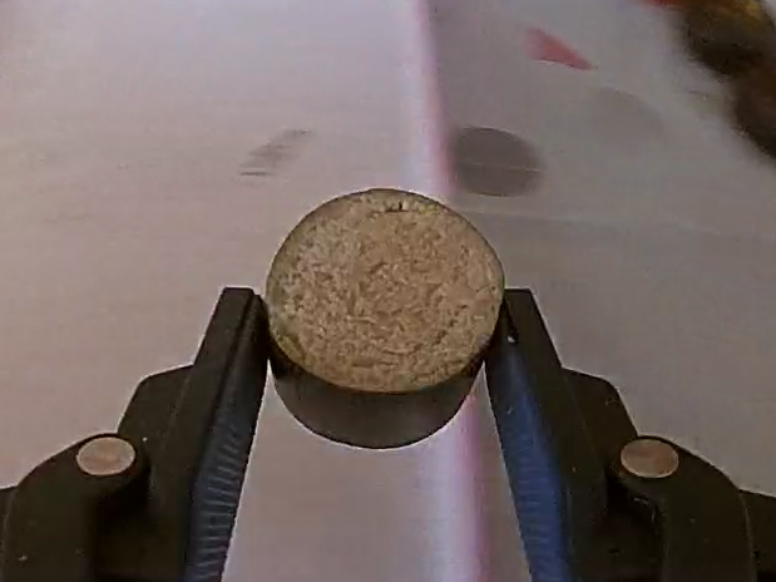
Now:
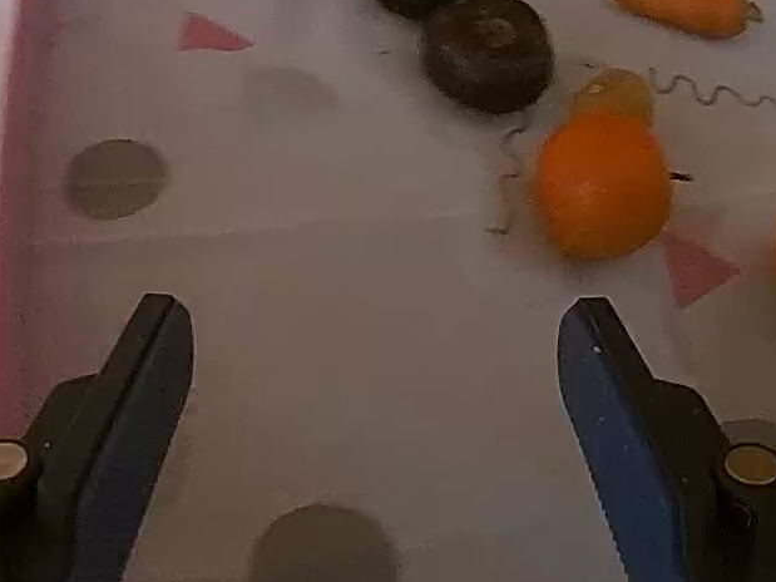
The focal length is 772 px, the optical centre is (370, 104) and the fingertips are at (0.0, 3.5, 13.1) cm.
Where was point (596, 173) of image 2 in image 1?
out of view
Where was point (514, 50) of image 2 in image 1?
out of view
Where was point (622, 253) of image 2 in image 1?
out of view
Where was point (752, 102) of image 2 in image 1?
out of view
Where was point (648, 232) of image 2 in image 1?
out of view
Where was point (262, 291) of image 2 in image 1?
[632, 278]
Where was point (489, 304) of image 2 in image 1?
out of view
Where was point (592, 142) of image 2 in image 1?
out of view
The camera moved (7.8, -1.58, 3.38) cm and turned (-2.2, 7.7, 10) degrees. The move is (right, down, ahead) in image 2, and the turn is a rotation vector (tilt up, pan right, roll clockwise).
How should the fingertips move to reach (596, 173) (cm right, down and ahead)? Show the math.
Same point in image 1: out of view, so can't triangulate
Depth by eye: about 18.5 cm
Right of the camera: about 5.6 cm
Down from the camera: about 1.7 cm
Offset = (right, down, depth) - fingertips = (5.6, 1.7, 18.5) - (0.0, 3.5, 13.1) = (5.6, -1.8, 5.4) cm
Between the fingers? no
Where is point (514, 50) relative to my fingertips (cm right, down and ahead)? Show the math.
Same point in image 1: out of view, so can't triangulate
Depth by eye: about 22.9 cm
Right of the camera = (x - centre x) * depth / focal length = (514 - 370) * 22.9 / 772 = 4.3 cm
Down from the camera = (y - centre y) * depth / focal length = (50 - 104) * 22.9 / 772 = -1.6 cm
Offset = (right, down, depth) - fingertips = (4.3, -1.6, 22.9) - (0.0, 3.5, 13.1) = (4.3, -5.1, 9.8) cm
Between the fingers? no
